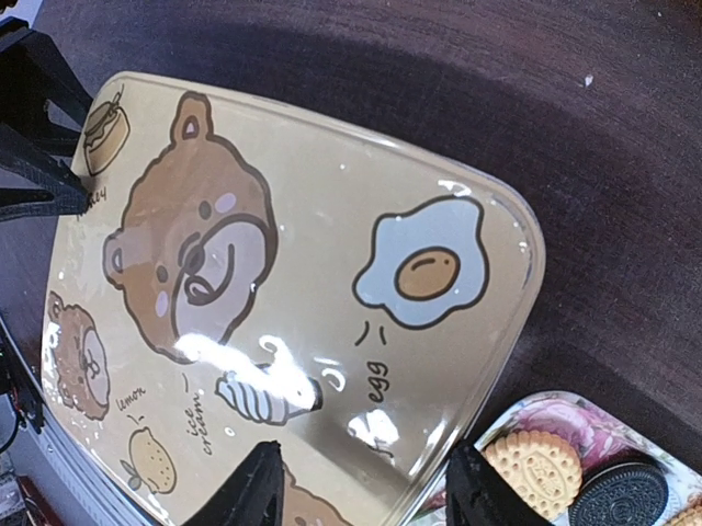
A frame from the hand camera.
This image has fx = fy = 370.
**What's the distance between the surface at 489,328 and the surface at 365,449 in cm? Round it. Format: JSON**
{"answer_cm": 5}

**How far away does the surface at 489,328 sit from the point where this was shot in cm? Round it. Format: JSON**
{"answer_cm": 8}

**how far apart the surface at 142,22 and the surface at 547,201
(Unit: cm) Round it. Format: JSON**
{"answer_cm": 27}

